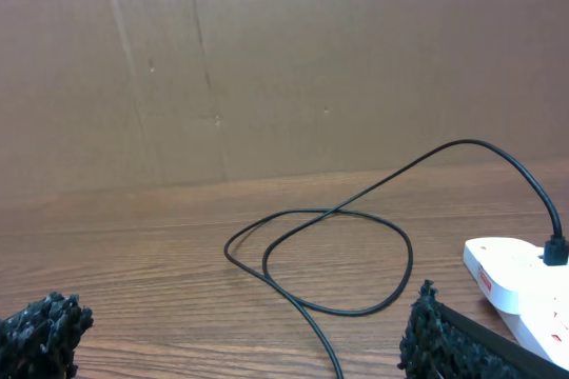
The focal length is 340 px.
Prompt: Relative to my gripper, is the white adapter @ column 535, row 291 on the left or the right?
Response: Right for the white adapter @ column 535, row 291.

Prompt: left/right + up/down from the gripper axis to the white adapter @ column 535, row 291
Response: Move 217 millimeters to the right and 105 millimeters down.

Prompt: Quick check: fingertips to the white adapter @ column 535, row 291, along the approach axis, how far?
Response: Roughly 129 millimeters ahead of the tips.

